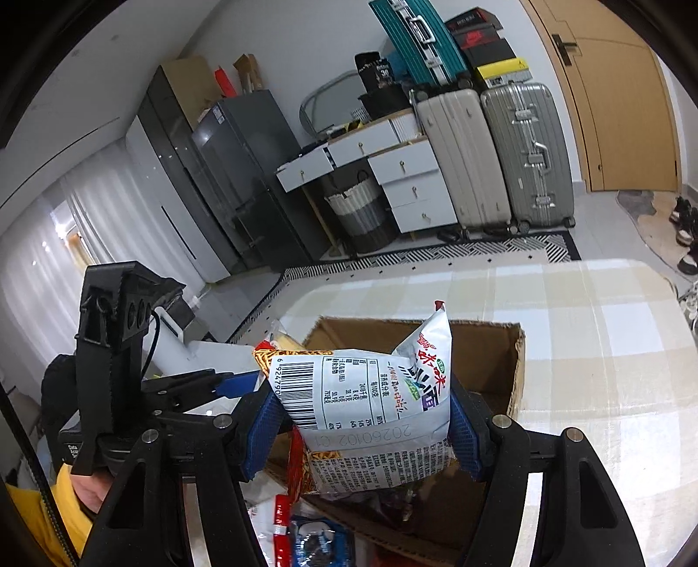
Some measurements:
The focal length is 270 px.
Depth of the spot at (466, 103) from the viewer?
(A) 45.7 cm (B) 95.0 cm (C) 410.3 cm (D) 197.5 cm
B
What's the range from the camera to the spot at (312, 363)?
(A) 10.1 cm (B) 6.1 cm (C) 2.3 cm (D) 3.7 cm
A
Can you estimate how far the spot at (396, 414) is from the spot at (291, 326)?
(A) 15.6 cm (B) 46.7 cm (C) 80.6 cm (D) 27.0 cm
B
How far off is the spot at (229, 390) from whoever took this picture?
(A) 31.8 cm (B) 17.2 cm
B
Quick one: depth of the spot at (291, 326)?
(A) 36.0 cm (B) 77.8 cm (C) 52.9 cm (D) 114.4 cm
C
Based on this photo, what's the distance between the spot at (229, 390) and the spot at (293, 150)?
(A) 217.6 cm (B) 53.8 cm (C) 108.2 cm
A
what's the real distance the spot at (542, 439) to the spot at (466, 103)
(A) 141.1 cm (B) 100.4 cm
A
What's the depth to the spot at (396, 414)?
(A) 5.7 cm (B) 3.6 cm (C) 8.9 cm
C
